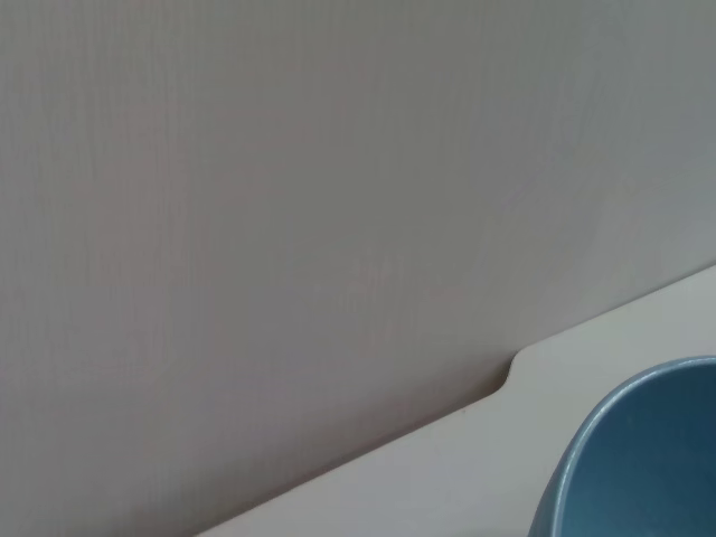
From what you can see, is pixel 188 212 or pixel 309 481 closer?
pixel 188 212

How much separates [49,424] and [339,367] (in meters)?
0.150

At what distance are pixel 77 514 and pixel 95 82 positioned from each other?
7.71 inches

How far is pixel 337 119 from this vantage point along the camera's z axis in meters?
0.294

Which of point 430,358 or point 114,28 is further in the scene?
point 430,358

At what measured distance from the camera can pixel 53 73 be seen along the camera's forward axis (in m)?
0.219

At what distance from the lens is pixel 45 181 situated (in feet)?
0.769

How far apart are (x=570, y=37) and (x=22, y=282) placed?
0.941ft

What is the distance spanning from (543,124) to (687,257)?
28.4 cm

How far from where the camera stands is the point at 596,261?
1.625ft

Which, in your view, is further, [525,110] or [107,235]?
[525,110]

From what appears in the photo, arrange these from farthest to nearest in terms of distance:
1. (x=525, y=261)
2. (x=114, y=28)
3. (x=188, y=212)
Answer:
(x=525, y=261)
(x=188, y=212)
(x=114, y=28)

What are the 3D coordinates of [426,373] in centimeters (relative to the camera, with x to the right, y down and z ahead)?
(4.8, 6.4, 42.9)

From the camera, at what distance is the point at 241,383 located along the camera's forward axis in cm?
33.5

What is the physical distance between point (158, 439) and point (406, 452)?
0.144m

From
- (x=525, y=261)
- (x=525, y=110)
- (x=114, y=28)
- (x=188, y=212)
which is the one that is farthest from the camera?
(x=525, y=261)

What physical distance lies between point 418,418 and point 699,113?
289mm

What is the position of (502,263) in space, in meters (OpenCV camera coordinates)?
(0.094, -0.005, 0.423)

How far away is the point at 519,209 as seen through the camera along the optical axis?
408 millimetres

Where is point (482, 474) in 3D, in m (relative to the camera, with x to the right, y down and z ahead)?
(0.074, 0.113, 0.382)

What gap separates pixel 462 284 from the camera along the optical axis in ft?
1.340

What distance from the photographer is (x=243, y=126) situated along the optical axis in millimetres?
269

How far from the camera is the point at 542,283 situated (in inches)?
18.23
